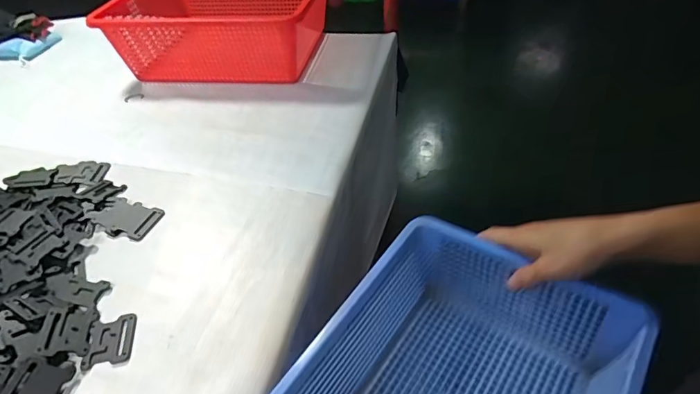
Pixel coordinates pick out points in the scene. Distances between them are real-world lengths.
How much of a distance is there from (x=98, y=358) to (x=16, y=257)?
0.182 metres

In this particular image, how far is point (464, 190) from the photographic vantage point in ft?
5.111

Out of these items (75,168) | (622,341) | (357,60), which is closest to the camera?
(622,341)

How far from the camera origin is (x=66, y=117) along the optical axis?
0.755 metres

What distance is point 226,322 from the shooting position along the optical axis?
423mm

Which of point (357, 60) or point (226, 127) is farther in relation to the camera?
point (357, 60)

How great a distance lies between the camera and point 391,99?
111.4 centimetres

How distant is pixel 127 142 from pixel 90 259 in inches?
9.96

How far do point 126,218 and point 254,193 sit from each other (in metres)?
0.158

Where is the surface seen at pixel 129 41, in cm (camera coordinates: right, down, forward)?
(-37.8, -26.7, 73.4)

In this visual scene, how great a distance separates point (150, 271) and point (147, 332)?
76 millimetres

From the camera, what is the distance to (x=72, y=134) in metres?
0.711

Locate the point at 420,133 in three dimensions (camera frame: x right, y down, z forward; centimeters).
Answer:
(33.5, -30.2, 203.9)

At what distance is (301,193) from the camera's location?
552 millimetres

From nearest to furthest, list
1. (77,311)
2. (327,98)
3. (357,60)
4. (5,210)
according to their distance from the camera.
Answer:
(77,311)
(5,210)
(327,98)
(357,60)

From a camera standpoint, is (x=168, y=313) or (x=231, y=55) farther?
(x=231, y=55)

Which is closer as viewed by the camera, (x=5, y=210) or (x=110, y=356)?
(x=110, y=356)

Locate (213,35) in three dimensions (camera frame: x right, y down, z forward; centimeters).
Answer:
(-22.7, -26.7, 70.9)

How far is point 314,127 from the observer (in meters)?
0.660

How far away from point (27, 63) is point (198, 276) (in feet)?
2.583

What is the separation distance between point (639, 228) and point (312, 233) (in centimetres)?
32.2

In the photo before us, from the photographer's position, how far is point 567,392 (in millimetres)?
423

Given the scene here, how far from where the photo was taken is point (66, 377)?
0.381 m
